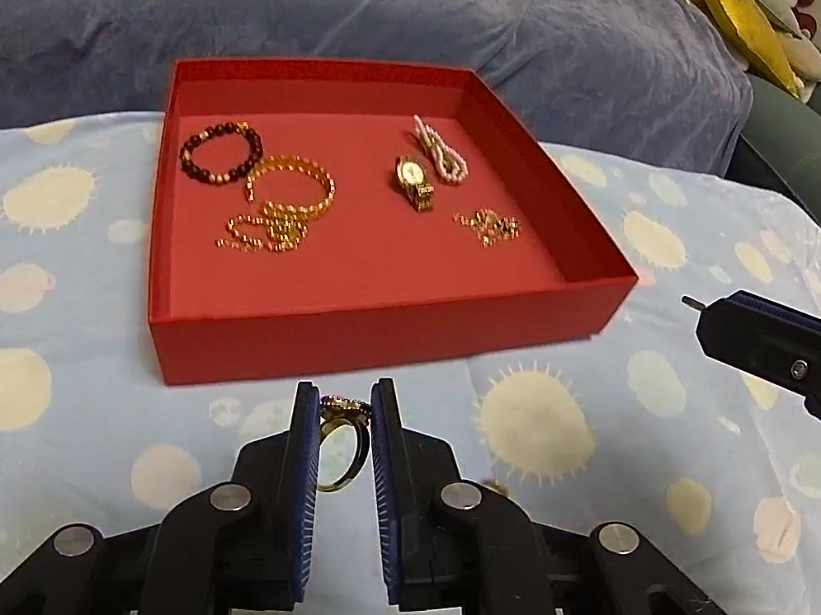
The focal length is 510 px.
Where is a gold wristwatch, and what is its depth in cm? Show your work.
Location: (412, 178)
Edges: (400, 158), (429, 210)
Size in pixels = √((429 - 400)² + (210 - 158)²) = 60 px
Real size ≈ 4.0 cm
Depth = focal length · real size / size in pixels = 510 · 4.0 / 60 = 34.0 cm
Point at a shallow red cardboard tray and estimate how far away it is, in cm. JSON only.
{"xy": [384, 282], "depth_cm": 28.3}
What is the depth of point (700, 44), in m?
0.947
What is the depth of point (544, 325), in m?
0.250
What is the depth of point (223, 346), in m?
0.201
